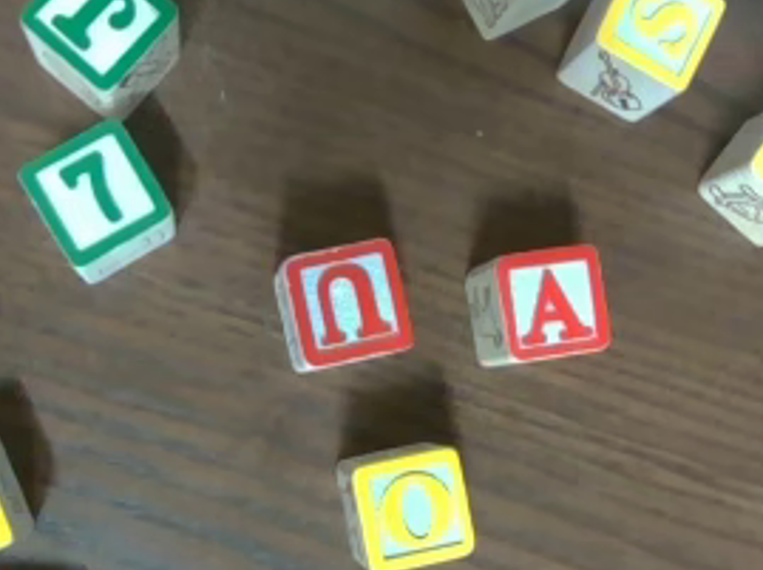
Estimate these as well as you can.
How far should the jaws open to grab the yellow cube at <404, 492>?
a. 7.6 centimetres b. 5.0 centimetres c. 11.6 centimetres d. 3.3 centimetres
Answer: d. 3.3 centimetres
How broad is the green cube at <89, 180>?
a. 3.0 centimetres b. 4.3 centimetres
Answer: a. 3.0 centimetres
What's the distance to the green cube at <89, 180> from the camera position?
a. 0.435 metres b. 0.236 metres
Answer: b. 0.236 metres
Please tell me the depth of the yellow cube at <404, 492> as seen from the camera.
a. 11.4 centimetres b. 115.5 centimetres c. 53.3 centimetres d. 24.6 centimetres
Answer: d. 24.6 centimetres
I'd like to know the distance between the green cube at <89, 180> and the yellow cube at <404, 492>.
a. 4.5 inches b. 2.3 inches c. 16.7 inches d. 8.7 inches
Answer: a. 4.5 inches
